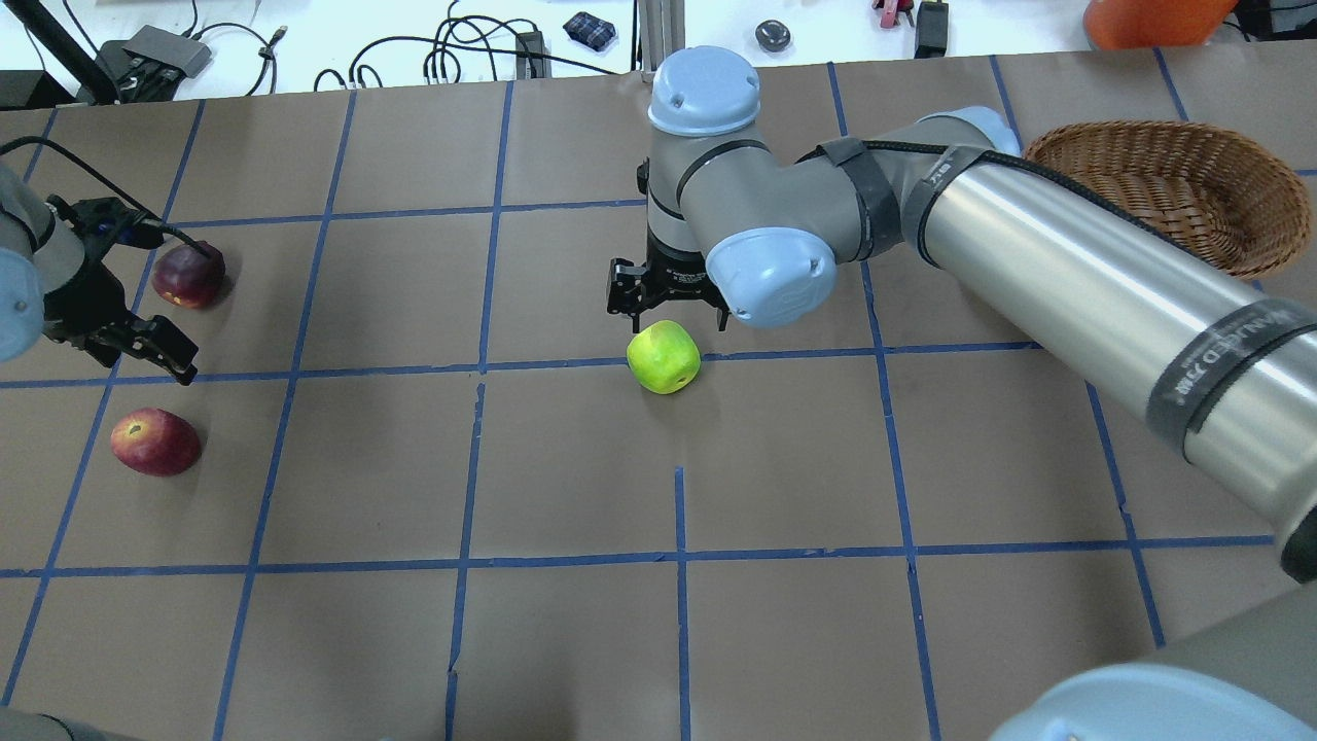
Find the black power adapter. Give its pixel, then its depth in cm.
(932, 18), 117.9 cm
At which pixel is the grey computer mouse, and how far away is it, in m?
(773, 35), 1.195 m
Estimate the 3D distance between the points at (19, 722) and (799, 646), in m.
0.618
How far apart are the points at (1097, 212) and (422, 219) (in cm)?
84.3
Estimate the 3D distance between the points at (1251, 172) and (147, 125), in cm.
153.9
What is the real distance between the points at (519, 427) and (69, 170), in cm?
83.4
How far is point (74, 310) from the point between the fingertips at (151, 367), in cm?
14.6
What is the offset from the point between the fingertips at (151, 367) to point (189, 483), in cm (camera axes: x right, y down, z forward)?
-1.6, 13.7, 8.7
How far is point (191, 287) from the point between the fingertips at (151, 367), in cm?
17.8
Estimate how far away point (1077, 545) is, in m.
0.770
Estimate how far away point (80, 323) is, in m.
0.646
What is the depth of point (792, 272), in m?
0.445
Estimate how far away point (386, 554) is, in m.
0.803
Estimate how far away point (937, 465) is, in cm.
81.4
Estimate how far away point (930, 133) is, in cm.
47.8
